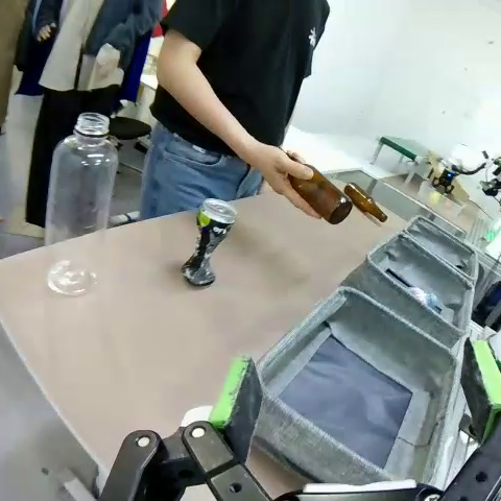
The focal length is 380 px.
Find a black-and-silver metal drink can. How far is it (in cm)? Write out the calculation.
Pixel: (216, 216)
Edges: (193, 285), (221, 201)
Size in pixels = sqrt((221 - 193)^2 + (285 - 201)^2) = 89 px
Physical size ≈ 13.2 cm
Distance from the camera = focal length * physical size / size in pixels = 380 * 13.2 / 89 = 56.4 cm
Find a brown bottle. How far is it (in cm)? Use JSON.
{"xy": [374, 211], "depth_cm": 113.3}
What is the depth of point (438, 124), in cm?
332.7
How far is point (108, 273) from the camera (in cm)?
50.8
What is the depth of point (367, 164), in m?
2.27
